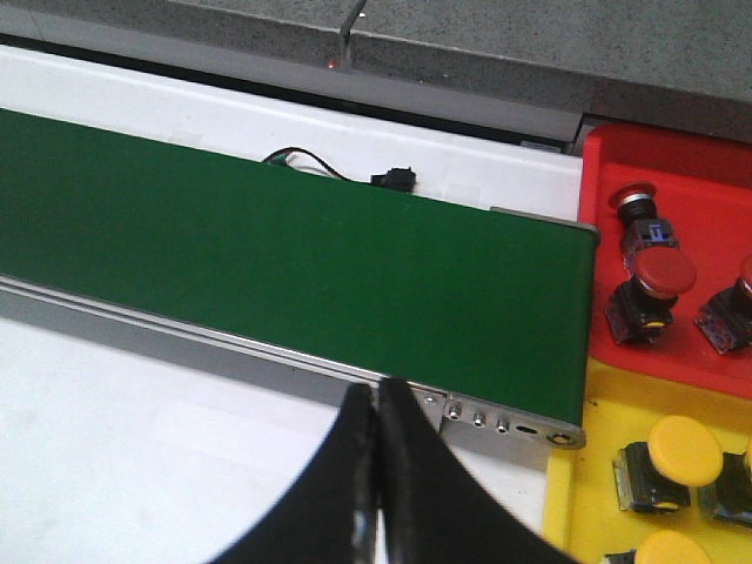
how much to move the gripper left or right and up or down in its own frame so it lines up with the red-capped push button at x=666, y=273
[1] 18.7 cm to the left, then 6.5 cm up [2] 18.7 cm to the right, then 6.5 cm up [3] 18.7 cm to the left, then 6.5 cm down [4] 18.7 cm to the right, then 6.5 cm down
[4] 18.7 cm to the right, then 6.5 cm down
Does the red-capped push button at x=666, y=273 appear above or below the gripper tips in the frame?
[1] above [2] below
[1] above
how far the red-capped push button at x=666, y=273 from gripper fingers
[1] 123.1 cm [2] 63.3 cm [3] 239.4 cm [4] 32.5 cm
[4] 32.5 cm
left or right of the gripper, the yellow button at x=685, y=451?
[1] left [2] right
[2] right
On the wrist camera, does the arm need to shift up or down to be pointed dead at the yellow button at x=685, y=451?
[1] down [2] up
[1] down
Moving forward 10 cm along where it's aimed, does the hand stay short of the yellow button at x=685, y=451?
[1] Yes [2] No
[1] Yes
